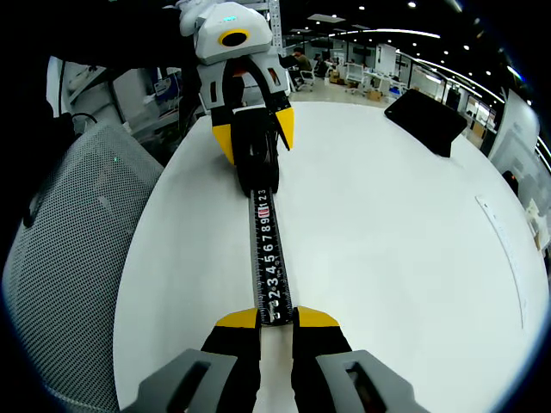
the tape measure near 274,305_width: 2.5 cm
